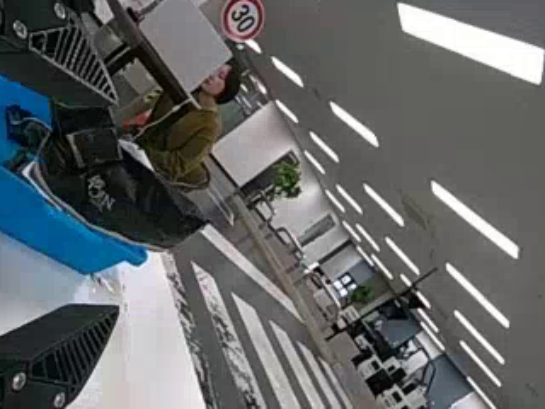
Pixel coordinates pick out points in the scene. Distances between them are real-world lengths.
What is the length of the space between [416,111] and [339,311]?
454.3 cm

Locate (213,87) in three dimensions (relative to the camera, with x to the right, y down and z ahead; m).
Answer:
(-0.338, -0.665, 2.085)

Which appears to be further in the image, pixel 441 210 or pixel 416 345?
pixel 416 345

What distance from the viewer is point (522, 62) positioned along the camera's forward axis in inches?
90.71

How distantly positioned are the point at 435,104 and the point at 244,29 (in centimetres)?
197.8

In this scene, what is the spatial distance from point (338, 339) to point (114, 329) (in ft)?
22.755

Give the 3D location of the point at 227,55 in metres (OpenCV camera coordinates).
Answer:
(-0.185, -0.603, 1.480)

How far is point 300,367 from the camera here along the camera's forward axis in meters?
4.444

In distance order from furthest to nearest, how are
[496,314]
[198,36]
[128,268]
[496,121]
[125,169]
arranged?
[496,314], [496,121], [198,36], [128,268], [125,169]

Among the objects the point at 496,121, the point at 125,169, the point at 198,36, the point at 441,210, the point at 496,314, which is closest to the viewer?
the point at 125,169

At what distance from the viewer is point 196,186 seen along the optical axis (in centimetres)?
218.9

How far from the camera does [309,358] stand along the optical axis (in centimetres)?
518.0

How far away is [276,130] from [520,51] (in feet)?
16.275

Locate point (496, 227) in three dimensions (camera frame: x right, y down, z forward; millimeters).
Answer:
(2385, 246, 4077)

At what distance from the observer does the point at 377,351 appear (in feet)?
26.062

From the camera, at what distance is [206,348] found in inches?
98.73

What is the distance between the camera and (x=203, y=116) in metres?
1.974

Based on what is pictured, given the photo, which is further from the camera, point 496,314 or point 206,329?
point 496,314

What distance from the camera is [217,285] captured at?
369.8 cm

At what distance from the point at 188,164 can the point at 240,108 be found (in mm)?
5140

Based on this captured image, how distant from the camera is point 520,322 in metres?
5.286

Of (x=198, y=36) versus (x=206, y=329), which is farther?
(x=206, y=329)

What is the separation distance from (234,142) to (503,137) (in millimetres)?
4659
